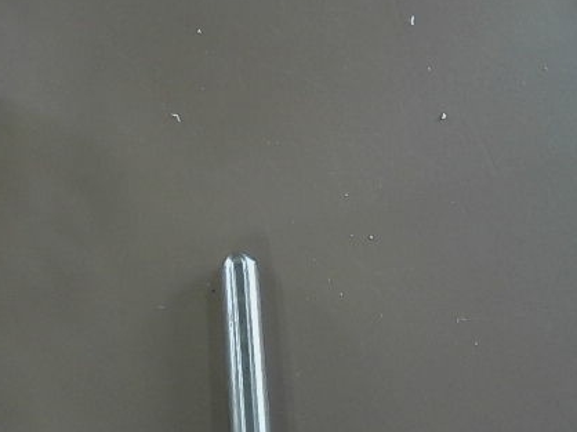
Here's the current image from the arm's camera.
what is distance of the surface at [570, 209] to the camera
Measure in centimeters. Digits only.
43.0
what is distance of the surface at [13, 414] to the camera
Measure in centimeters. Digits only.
37.5
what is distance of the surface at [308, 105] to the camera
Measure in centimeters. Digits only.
42.8
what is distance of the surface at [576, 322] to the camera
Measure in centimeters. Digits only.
41.6
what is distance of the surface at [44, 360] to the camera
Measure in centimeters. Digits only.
38.2
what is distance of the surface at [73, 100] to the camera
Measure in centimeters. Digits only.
41.4
